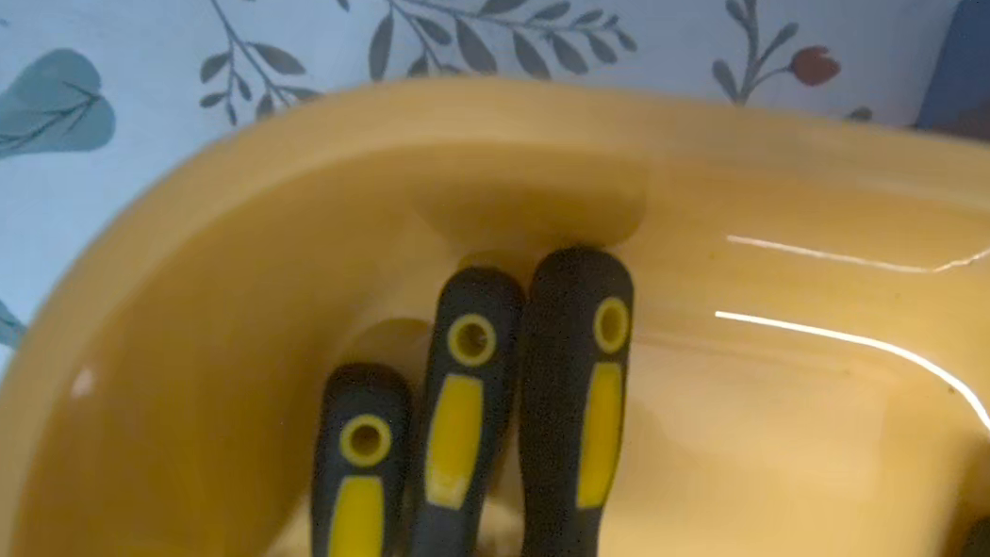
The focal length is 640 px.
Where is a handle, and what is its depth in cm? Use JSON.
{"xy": [357, 481], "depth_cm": 10.7}
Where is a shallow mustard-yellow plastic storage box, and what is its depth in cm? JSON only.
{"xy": [942, 332], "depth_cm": 11.3}
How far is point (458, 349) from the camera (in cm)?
10.0
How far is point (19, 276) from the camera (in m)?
0.123
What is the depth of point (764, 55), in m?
0.120
